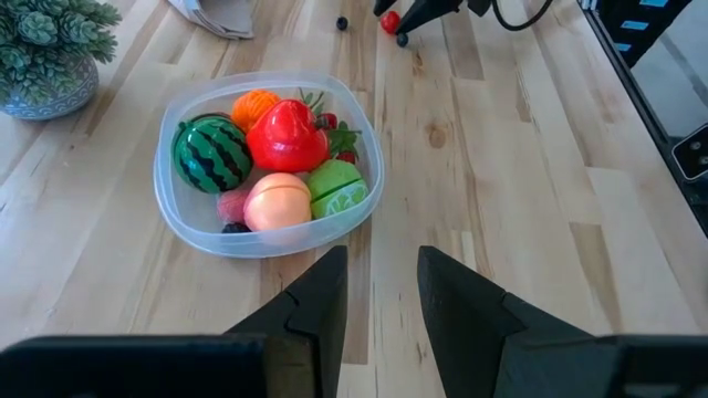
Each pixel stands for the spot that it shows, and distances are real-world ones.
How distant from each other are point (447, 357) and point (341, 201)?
190 mm

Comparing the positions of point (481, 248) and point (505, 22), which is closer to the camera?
point (481, 248)

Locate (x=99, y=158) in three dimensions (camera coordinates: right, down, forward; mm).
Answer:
(-229, -39, 315)

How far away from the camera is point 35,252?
0.872ft

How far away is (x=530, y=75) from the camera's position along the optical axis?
1.432ft

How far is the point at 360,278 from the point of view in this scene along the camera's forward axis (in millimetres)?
279

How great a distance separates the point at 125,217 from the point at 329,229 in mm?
171

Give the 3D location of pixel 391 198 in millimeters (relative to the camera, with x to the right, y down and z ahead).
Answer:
(30, -4, 321)

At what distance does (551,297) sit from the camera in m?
0.284

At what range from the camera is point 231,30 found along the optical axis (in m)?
0.417

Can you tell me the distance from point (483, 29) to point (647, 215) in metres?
0.304

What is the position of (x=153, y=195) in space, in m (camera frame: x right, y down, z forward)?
(-0.172, -0.006, 0.301)

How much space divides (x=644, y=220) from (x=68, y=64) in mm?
526

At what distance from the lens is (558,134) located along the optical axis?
385mm

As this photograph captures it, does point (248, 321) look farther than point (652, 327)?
No

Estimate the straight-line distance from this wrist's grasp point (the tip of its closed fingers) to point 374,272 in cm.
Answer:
17.6

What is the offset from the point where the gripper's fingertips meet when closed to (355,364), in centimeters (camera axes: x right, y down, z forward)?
(-1.1, 9.2, 13.6)

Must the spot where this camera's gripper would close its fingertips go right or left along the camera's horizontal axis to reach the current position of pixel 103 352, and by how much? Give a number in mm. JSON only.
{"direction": "left", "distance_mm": 35}

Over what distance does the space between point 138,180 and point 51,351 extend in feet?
1.038

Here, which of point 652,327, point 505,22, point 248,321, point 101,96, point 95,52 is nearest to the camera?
point 248,321

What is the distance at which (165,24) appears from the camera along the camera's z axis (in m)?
0.424

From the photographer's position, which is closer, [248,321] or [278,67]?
[248,321]

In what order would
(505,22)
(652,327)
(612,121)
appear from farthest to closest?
(505,22)
(612,121)
(652,327)

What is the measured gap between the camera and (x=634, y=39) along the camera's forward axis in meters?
0.684

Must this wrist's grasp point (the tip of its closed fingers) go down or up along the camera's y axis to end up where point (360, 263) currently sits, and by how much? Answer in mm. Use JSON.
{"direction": "down", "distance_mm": 30}

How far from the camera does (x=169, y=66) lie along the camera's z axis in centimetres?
38.6

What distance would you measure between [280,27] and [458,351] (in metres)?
0.459
